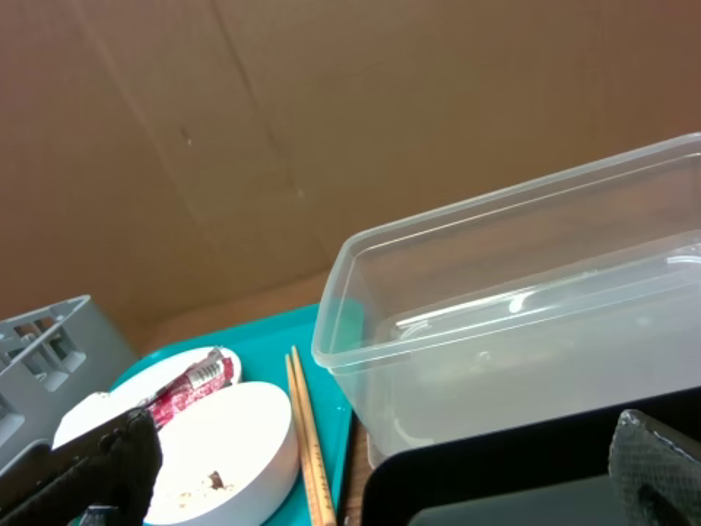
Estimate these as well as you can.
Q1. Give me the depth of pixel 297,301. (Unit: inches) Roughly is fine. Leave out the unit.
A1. 24

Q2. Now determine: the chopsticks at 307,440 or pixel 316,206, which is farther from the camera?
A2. pixel 316,206

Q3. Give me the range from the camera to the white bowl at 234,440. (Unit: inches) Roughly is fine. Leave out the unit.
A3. 15

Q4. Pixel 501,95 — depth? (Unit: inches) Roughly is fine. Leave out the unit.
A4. 21

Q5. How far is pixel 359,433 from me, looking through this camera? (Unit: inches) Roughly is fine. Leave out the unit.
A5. 14

